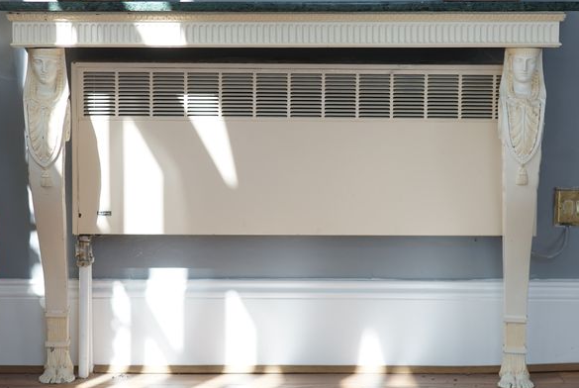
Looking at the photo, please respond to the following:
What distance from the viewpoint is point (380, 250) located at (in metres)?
2.74

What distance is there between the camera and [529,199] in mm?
2461

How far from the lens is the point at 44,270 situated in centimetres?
254

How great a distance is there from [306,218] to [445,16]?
0.66m

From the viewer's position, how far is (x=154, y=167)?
101 inches

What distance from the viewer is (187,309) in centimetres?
270

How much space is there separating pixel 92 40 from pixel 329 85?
643 mm

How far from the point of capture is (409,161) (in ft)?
8.43

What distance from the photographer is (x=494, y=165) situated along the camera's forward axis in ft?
8.41

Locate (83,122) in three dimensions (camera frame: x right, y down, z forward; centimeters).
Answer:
(-56, -19, 256)

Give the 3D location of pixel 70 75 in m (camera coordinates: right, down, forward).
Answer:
(-0.62, -0.33, 2.66)

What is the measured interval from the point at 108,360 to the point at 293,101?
0.91m

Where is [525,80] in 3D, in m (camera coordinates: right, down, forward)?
(0.60, -0.29, 2.41)

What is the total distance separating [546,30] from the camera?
7.70ft

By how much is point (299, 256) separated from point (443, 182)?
0.48m

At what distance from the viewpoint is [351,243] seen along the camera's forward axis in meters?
2.74

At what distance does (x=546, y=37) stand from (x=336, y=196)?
2.26 ft

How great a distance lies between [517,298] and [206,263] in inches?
34.7
